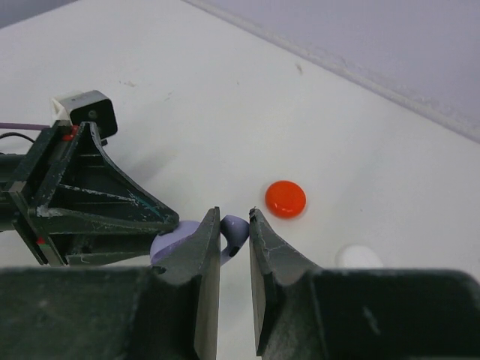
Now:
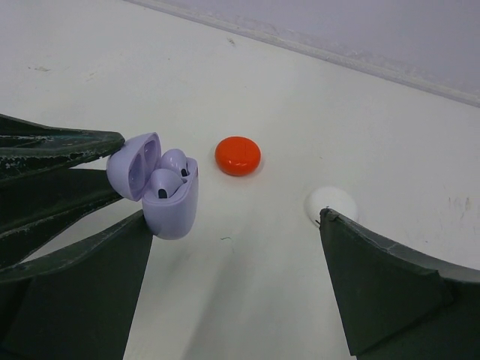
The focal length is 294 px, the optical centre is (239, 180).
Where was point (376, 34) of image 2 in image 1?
[448, 85]
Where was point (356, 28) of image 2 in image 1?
[428, 76]
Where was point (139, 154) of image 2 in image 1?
moved
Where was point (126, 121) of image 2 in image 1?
[193, 147]
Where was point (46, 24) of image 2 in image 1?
[137, 35]
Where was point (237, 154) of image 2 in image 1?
[285, 199]
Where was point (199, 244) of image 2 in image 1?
[239, 277]
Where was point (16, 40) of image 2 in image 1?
[112, 51]
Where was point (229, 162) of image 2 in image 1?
[276, 206]
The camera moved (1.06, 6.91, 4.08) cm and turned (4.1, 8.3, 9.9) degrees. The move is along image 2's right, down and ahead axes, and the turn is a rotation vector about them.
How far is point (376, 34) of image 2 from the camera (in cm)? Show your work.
Same point in image 1: (448, 85)
Lens distortion: small
Without the rotation = (448, 85) rotated by (-4.1, -8.3, -9.9) degrees = (371, 87)
Parallax in y = 87 - 34 = 53 px
Pixels from centre = 87 - 180 = -93 px
Depth = (focal length * move down - pixels from centre * move ahead) / parallax = (294 * 6.91 - (-93) * 4.08) / 53 = (2031.54 - (-379.44)) / 53 = 2410.98 / 53 = 45.5 cm
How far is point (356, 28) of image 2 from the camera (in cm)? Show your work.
Same point in image 1: (428, 76)
Lens distortion: small
Without the rotation = (428, 76) rotated by (-4.1, -8.3, -9.9) degrees = (353, 81)
Parallax in y = 81 - 28 = 53 px
Pixels from centre = 81 - 180 = -99 px
Depth = (focal length * move down - pixels from centre * move ahead) / parallax = (294 * 6.91 - (-99) * 4.08) / 53 = (2031.54 - (-403.92)) / 53 = 2435.46 / 53 = 46.0 cm
